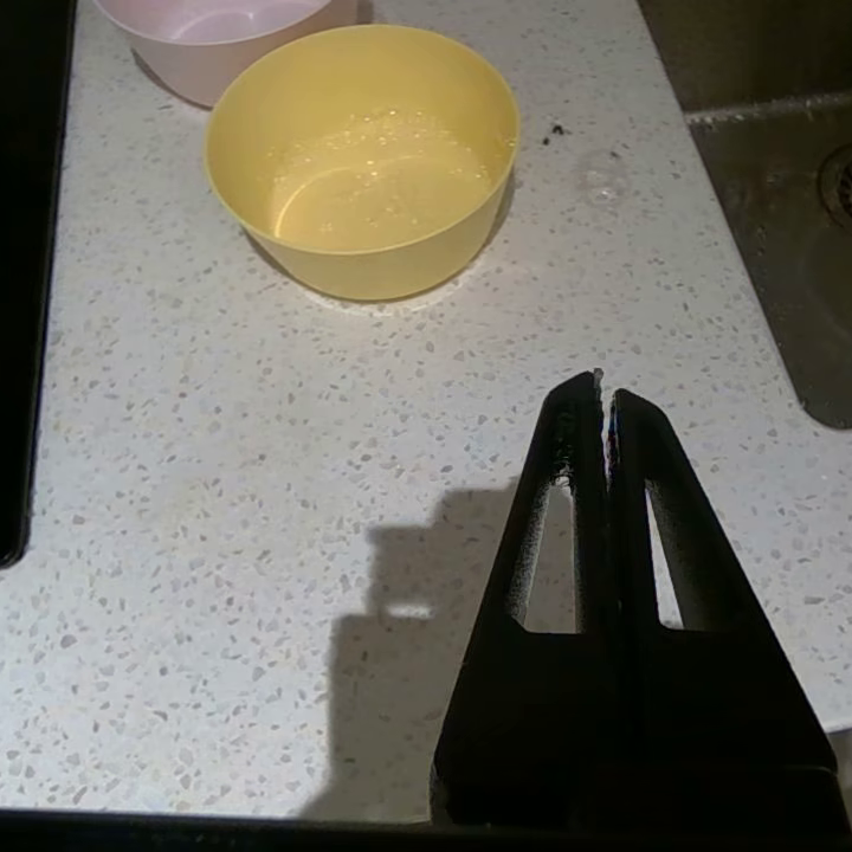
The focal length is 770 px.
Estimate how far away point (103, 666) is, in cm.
25.3
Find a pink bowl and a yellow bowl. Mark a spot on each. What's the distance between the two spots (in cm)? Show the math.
Pink bowl: pixel (207, 49), depth ~ 31.8 cm
Yellow bowl: pixel (360, 134), depth ~ 33.5 cm
Offset in the image plane ~ 6.8 cm
Depth offset = 33.5 - 31.8 = 1.7 cm
Distance = sqrt(offset in the image plane**2 + depth offset**2) = sqrt(6.8**2 + 1.7**2) = 7.0 cm
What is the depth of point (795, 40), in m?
0.61
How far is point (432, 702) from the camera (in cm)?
24.8
